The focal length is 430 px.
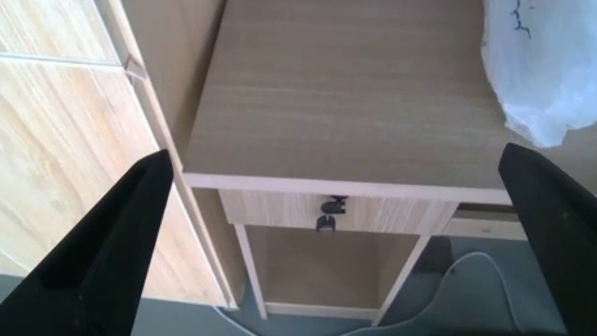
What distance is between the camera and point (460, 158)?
479 mm

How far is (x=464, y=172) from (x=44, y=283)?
0.448 m

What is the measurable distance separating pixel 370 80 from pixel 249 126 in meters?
0.166

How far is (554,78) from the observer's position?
0.409m

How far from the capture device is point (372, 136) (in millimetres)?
495

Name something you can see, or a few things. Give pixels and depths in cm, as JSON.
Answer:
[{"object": "bag", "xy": [588, 34], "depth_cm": 38.5}]

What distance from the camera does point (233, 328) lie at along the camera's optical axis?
41.35 inches

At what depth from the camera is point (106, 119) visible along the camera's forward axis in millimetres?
462

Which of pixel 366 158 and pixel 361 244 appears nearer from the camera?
pixel 366 158

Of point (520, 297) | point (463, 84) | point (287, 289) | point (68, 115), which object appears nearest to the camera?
point (68, 115)

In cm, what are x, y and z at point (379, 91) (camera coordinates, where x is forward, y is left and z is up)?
(53.6, -9.8, 9.2)

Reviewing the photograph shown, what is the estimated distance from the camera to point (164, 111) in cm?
48.1

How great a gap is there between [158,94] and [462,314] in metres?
0.931

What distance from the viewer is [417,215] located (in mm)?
539

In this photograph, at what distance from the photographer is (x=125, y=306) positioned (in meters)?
0.100

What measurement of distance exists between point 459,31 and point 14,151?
1.985 ft

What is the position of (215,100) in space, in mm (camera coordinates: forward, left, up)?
(523, 101, 79)
